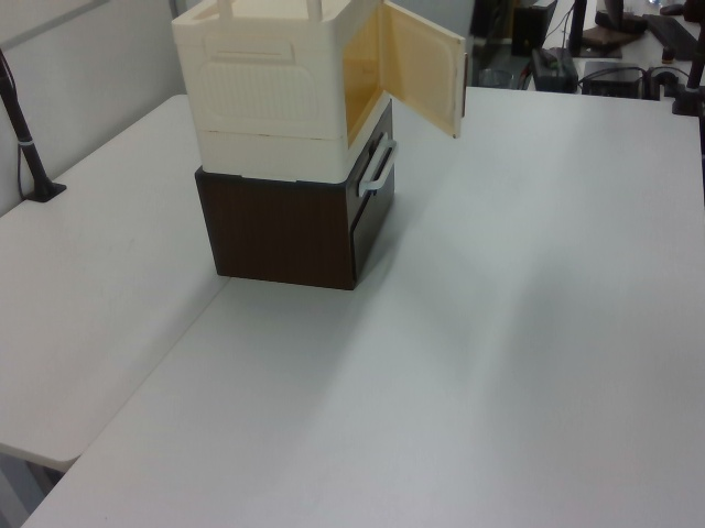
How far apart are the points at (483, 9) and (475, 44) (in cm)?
6.3
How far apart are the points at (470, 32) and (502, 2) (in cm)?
6.0
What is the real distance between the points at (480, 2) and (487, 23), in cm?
2.9
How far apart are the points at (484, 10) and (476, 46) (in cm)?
6.4
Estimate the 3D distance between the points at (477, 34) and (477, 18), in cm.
2.3
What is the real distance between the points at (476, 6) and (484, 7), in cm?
1.1
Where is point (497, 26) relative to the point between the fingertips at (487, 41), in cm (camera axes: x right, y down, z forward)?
2.0, -3.0, 2.4
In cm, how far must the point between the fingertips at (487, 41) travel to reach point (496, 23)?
4.4
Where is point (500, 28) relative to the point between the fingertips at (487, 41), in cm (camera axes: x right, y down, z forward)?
2.5, -2.8, 2.3
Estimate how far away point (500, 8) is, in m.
0.940
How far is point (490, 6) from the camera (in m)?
0.906
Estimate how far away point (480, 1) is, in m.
0.908
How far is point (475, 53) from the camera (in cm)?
98.0
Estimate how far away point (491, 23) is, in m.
0.946
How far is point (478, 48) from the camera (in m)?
0.972
